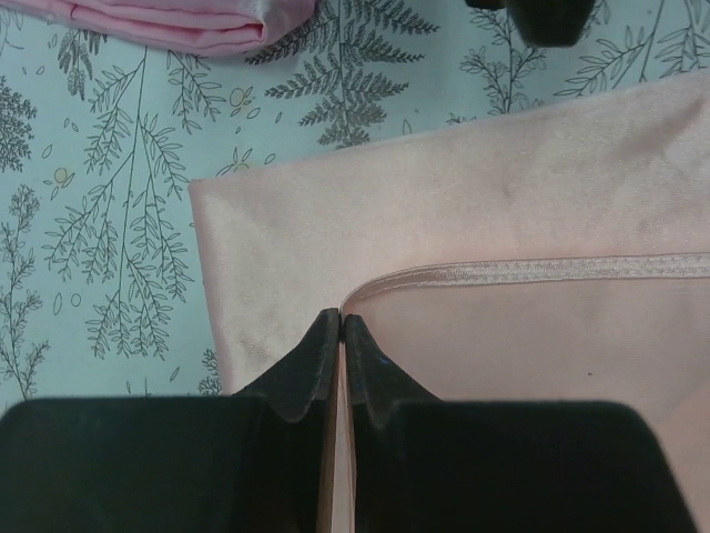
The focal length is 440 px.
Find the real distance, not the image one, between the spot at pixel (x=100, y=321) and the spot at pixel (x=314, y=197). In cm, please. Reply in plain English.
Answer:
~12.4cm
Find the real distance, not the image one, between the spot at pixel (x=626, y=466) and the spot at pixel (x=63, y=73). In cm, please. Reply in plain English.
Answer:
~26.3cm
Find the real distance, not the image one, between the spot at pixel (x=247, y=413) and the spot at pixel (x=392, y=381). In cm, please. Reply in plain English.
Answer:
~5.7cm
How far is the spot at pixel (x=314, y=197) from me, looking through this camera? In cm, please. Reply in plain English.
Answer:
I'd estimate 18.8cm.
